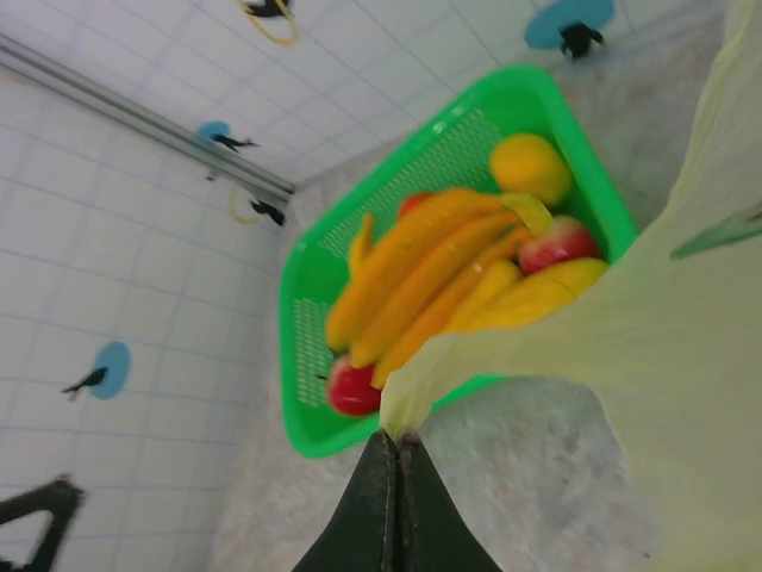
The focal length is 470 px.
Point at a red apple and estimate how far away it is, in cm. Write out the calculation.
Position in the image: (567, 241)
Edges: (519, 250), (590, 234)
Span in the image = sqrt((590 - 519)**2 + (250 - 234)**2) = 73 px
Real span ~ 5.5 cm
Distance = focal length * real span / span in the image = 470 * 5.5 / 73 = 35.4 cm
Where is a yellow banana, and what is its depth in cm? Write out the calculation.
Position in the image: (454, 207)
Edges: (325, 324), (477, 193)
Span in the image = sqrt((477 - 325)**2 + (324 - 193)**2) = 201 px
Real span ~ 17.5 cm
Distance = focal length * real span / span in the image = 470 * 17.5 / 201 = 40.9 cm
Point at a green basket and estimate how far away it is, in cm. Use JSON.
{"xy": [517, 100], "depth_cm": 40.5}
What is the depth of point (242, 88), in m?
0.635
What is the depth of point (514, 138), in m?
0.418
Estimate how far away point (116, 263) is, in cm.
68.8
